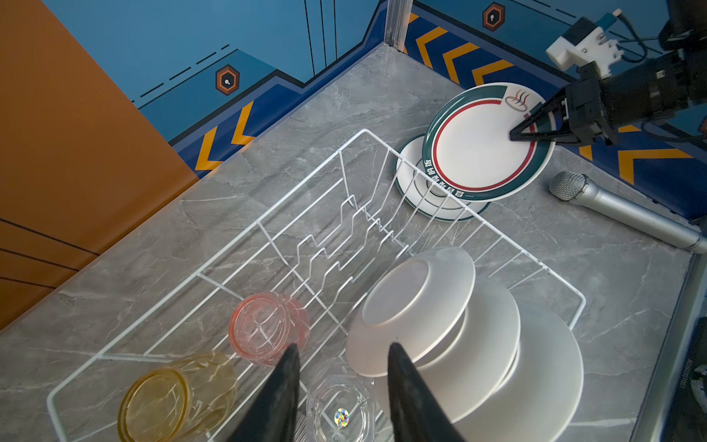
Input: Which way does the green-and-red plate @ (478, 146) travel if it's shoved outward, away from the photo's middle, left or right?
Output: Right
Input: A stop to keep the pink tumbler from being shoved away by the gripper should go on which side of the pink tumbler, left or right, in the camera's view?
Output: Left
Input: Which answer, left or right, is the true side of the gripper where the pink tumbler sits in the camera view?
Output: Left
